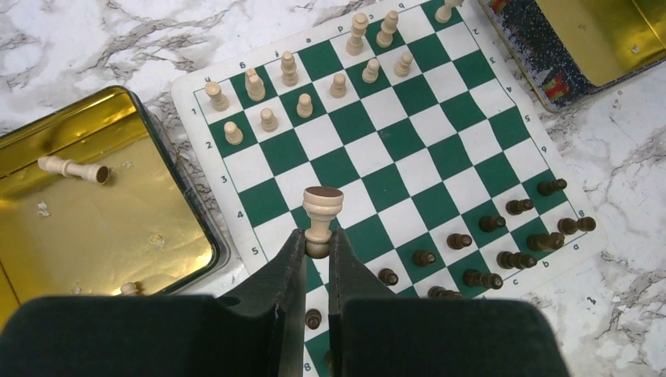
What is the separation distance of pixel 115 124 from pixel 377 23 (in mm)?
281

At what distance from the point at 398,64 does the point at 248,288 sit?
314 millimetres

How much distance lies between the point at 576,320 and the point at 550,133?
18.8cm

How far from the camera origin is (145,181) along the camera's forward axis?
1.023 feet

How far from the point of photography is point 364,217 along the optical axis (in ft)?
1.061

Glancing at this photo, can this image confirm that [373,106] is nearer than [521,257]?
No

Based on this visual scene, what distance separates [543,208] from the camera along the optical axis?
34.1cm

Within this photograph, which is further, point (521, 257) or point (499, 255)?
point (499, 255)

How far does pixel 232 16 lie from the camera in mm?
354

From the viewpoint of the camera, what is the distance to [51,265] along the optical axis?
11.49 inches

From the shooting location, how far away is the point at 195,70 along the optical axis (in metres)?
0.339

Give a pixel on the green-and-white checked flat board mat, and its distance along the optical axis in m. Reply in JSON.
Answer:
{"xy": [397, 149], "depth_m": 0.338}

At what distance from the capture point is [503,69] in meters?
0.366

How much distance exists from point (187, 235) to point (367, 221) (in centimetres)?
16.5

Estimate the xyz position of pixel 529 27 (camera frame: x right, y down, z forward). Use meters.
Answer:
(0.193, -0.164, 0.336)

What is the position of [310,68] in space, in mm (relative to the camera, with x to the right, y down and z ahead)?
(-26, -127, 348)

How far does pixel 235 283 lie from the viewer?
304 millimetres

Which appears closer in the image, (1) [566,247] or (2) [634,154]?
(1) [566,247]
